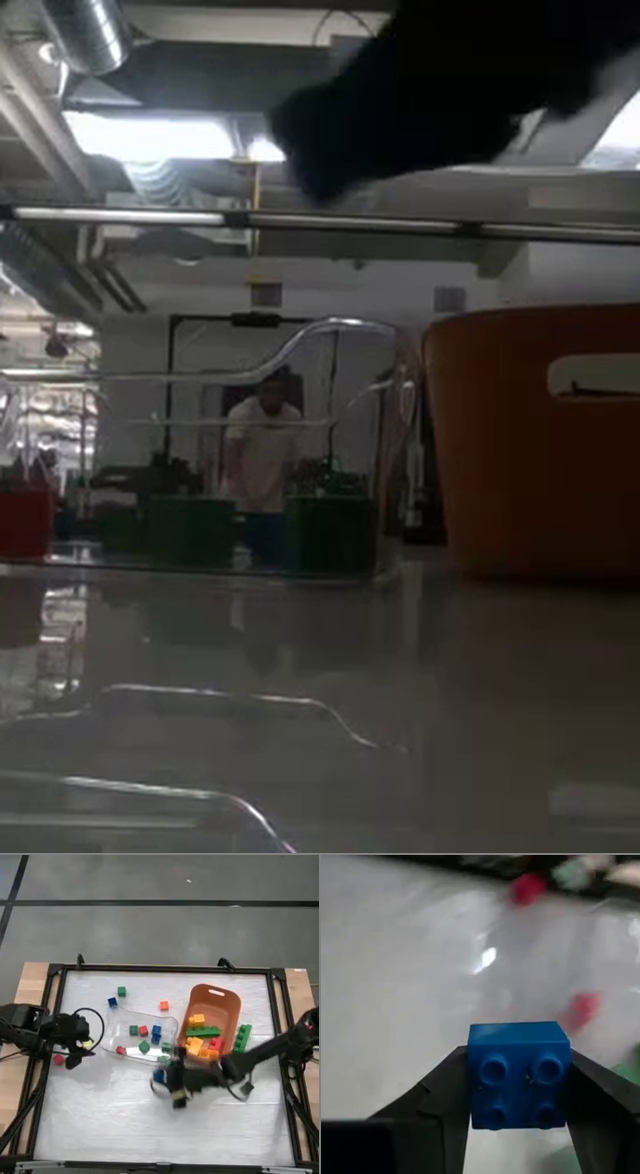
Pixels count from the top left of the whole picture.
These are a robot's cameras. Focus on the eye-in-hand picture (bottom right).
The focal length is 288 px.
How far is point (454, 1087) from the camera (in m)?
0.073
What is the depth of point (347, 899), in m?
0.355
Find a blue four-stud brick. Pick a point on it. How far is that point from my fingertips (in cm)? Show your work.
Where the fingertips would meet: at (511, 1064), depth ≈ 10.9 cm
Blue four-stud brick: at (518, 1072), depth ≈ 8.9 cm
Forward = object depth - fingertip depth = 8.9 - 10.9 = -2.0 cm
Right of the fingertips ≈ 0.0 cm
Down from the fingertips ≈ -0.1 cm
Distance = sqrt(forward^2 + right^2 + down^2) = sqrt((-2.0)^2 + 0.0^2 + (-0.1)^2) = 2.0 cm
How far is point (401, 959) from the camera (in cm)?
31.6
